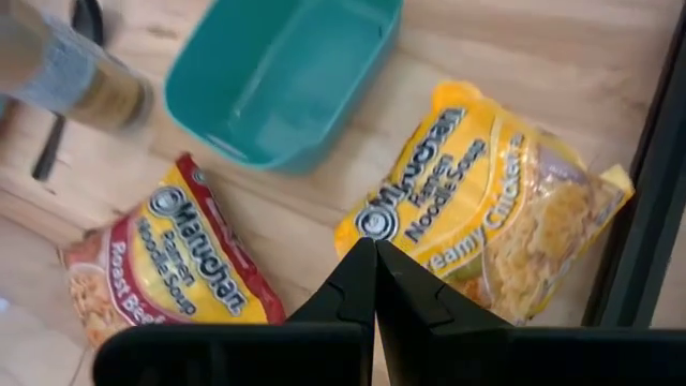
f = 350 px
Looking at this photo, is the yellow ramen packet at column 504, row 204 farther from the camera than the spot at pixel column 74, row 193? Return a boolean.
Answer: False
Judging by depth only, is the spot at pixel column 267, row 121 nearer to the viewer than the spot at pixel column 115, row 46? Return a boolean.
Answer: True
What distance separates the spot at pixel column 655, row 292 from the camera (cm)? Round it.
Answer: 18 centimetres.
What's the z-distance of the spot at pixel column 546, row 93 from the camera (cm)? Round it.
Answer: 22 centimetres.
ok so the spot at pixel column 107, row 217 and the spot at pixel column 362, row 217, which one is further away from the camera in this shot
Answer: The spot at pixel column 107, row 217.
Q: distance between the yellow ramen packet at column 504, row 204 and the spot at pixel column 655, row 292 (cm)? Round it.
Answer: 9 centimetres.
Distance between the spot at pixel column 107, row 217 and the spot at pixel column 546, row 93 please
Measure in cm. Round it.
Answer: 33 centimetres.
